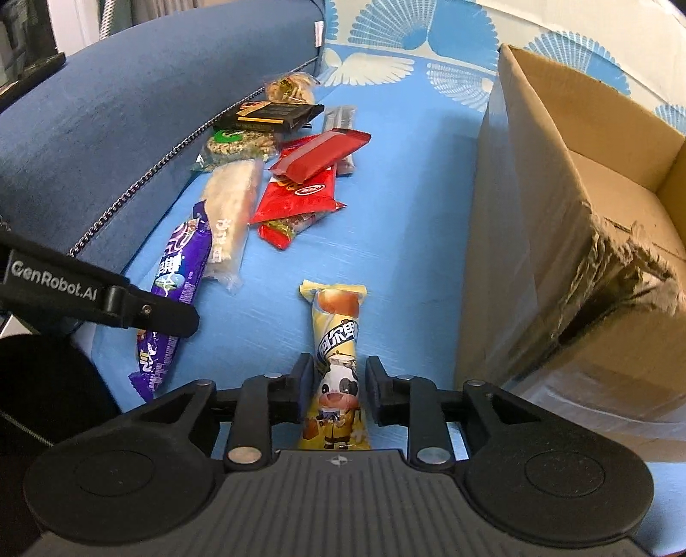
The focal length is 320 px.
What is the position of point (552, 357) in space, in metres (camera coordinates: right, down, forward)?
(0.065, 0.021, 0.080)

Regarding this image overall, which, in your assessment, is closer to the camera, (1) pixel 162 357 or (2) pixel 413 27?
(1) pixel 162 357

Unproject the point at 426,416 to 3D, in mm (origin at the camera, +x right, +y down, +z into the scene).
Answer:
(21, 32, 72)

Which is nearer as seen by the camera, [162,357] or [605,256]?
[605,256]

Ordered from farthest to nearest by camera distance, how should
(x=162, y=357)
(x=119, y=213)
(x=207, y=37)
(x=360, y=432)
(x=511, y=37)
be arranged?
(x=511, y=37)
(x=207, y=37)
(x=119, y=213)
(x=162, y=357)
(x=360, y=432)

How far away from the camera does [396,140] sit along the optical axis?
0.32 meters

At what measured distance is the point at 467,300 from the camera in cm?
17.9

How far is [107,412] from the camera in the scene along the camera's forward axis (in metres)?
0.14

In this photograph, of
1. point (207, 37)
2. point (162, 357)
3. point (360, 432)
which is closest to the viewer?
point (360, 432)

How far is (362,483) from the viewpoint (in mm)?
50

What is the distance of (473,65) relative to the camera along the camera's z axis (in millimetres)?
431

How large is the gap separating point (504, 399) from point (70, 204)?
0.881 ft

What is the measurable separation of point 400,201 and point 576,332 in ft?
0.65

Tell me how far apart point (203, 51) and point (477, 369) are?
1.174ft

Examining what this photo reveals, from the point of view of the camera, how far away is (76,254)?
0.17 metres

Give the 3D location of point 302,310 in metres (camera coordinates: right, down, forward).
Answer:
(-0.022, 0.014, 0.189)

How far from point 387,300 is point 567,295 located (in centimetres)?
12.7

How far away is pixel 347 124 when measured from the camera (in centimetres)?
31.9

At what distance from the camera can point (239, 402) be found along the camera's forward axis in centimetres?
7.9

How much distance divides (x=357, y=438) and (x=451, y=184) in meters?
0.24

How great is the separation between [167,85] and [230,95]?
103 mm

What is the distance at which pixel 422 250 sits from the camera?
0.22 metres

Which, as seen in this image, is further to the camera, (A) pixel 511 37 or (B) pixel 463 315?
(A) pixel 511 37
